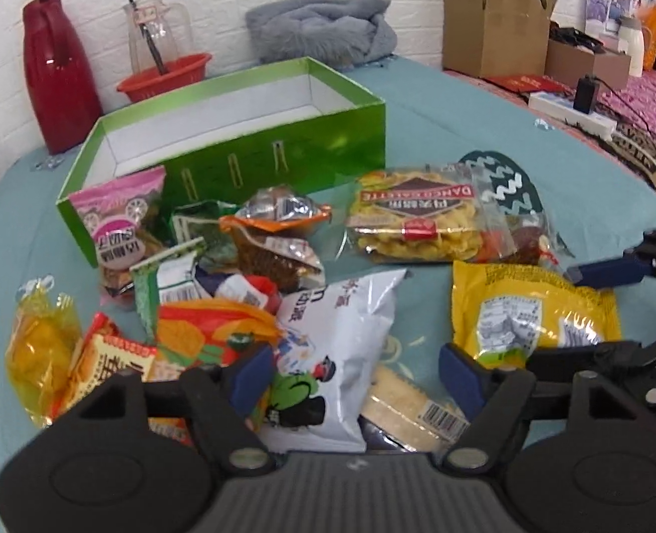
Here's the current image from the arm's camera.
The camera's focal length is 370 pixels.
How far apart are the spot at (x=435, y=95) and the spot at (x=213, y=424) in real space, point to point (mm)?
513 mm
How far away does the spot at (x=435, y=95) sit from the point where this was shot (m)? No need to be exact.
That's 0.47 m.
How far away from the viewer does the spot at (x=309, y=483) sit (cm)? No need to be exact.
About 5 cm from the camera.
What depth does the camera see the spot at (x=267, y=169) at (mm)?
About 281 mm from the camera.
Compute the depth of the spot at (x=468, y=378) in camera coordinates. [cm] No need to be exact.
About 11 cm from the camera.
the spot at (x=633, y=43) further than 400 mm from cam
Yes.
